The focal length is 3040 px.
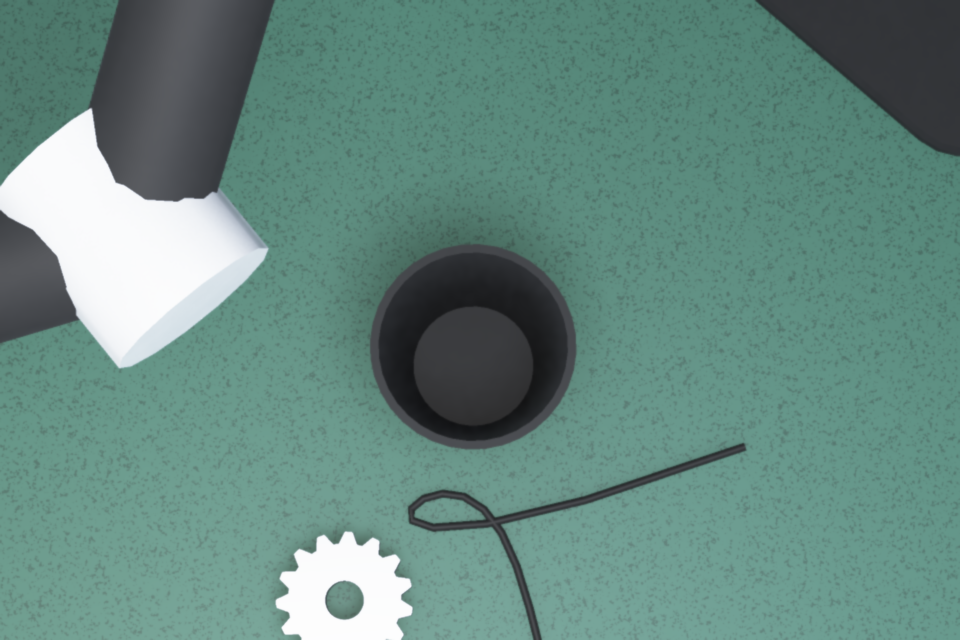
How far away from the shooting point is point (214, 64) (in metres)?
0.849

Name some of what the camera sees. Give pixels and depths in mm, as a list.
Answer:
- cup (473,346): 1128 mm

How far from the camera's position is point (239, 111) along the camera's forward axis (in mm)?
869

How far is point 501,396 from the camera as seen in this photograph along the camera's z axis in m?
1.126

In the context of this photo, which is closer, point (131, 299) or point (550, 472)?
point (131, 299)

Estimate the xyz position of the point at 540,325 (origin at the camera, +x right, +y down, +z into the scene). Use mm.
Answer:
(22, 2, 1097)

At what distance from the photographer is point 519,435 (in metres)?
1.053

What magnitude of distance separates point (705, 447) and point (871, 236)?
3.97 inches

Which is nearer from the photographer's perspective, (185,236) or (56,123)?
(185,236)

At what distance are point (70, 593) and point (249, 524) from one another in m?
0.071

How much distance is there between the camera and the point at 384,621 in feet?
3.623

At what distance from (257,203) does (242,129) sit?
0.094 feet

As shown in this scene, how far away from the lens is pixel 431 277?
1.076 m

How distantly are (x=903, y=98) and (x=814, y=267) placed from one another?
2.80 inches

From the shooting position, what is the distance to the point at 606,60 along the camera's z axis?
3.753 feet

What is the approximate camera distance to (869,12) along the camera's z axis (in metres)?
1.136

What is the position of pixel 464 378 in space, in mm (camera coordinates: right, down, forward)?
(-6, 22, 1127)
